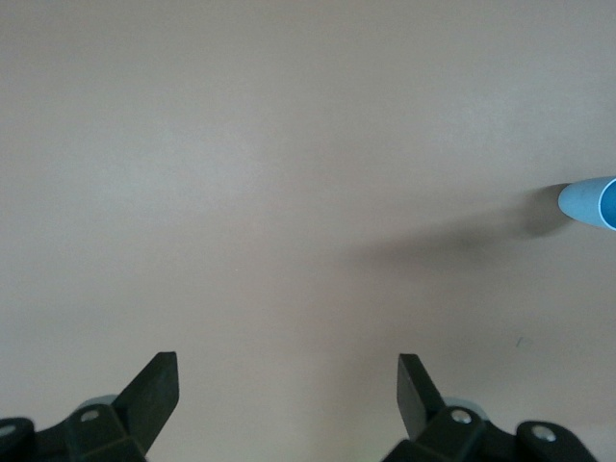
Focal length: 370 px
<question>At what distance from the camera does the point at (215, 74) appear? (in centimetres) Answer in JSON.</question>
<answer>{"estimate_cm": 57.7}</answer>
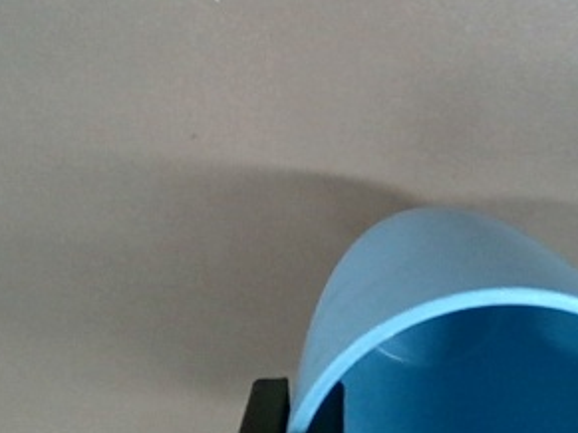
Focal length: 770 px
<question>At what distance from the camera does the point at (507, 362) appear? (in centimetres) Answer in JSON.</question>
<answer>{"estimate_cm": 22.9}</answer>
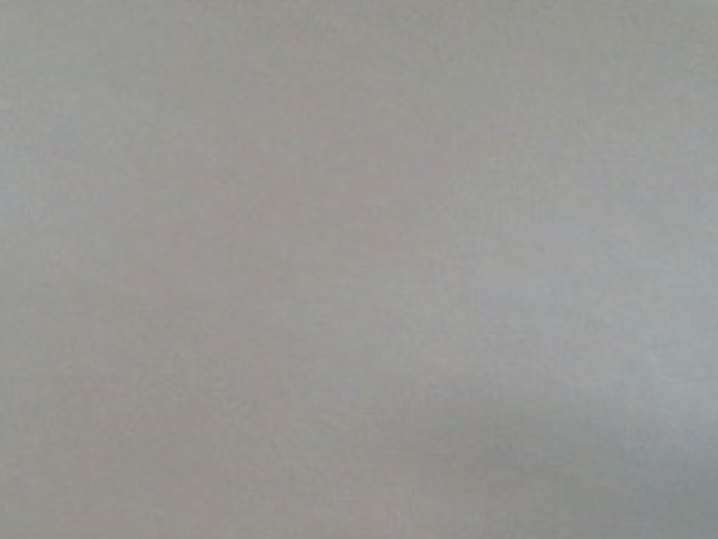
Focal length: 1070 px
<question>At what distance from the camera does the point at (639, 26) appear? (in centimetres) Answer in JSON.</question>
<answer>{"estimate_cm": 50.1}</answer>
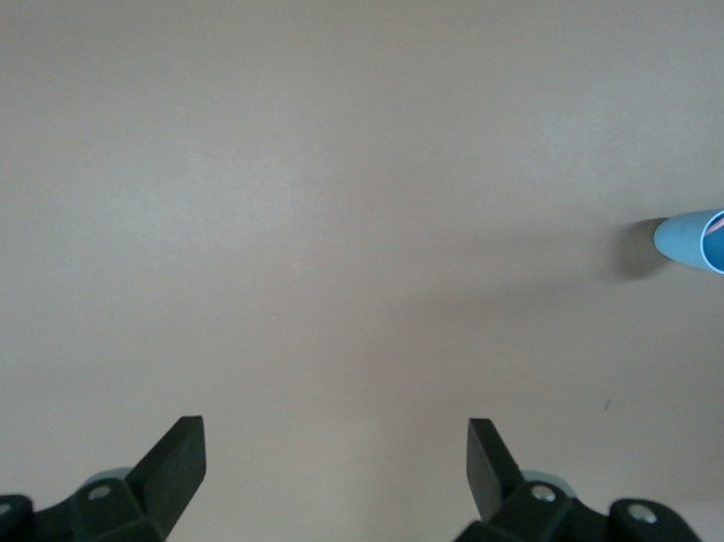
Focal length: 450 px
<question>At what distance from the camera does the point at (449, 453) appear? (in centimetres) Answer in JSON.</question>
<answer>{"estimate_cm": 65.2}</answer>
